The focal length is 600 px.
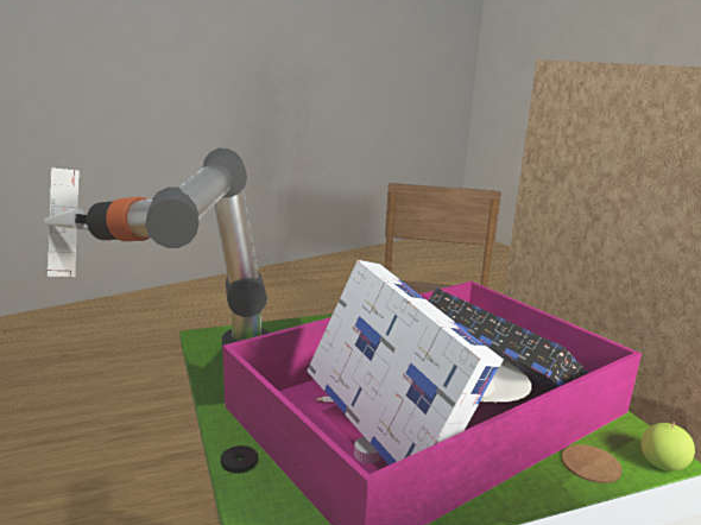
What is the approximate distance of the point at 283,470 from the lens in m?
0.88

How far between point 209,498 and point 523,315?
3.853 ft

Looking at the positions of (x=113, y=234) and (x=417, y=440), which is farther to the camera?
(x=113, y=234)

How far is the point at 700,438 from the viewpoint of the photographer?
106.5 centimetres

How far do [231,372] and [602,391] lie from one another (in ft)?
2.03

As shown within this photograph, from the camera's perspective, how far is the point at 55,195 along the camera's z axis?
1043mm

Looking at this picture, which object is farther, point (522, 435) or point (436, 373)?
point (522, 435)

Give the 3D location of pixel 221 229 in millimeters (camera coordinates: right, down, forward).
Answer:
(-242, -61, 1118)

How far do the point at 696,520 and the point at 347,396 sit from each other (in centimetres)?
66.4

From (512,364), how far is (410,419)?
1.088ft

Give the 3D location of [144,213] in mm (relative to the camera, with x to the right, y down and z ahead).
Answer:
(-319, -76, 923)

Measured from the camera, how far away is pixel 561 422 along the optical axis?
93.4cm

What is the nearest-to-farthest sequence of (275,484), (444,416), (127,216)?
(444,416), (275,484), (127,216)

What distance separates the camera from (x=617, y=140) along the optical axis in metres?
1.20

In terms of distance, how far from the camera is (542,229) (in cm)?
143.3

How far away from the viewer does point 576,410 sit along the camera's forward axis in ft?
3.12

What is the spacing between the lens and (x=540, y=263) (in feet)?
4.76
